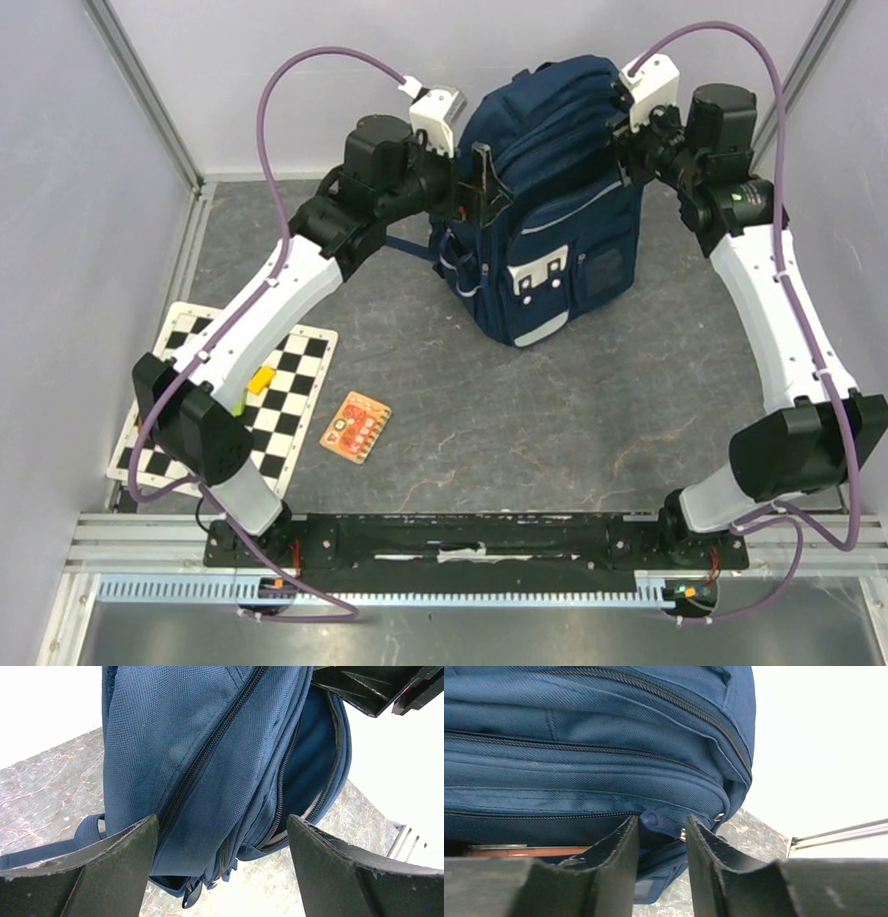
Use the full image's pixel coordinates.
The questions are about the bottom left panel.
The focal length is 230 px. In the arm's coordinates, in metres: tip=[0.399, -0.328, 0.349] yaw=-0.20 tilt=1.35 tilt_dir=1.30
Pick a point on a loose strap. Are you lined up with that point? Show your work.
Loose strap: pixel (47, 849)
Where the gripper would land, going straight down: (222, 820)
Offset right in the image: about -0.228 m
Offset up in the image: about 0.036 m (as if seen from straight overhead; perspective puts the point's pixel below the landing spot)
Image right, in the arm's axes = (cos(yaw), sin(yaw)) = (cos(-0.20), sin(-0.20)) = (0.980, -0.199)
Image up, in the arm's axes = (-sin(yaw), cos(yaw)) = (0.199, 0.980)
Move = offset right * image right + offset up * image up = -0.228 * (0.980, -0.199) + 0.036 * (0.199, 0.980) = (-0.216, 0.081) m
New position = tip + move = (0.399, -0.328) + (-0.216, 0.081) = (0.183, -0.247) m
Length of the move = sqrt((-0.216)^2 + 0.081^2) = 0.231 m
Lined up (within 0.02 m)? 0.231 >= 0.02, so no
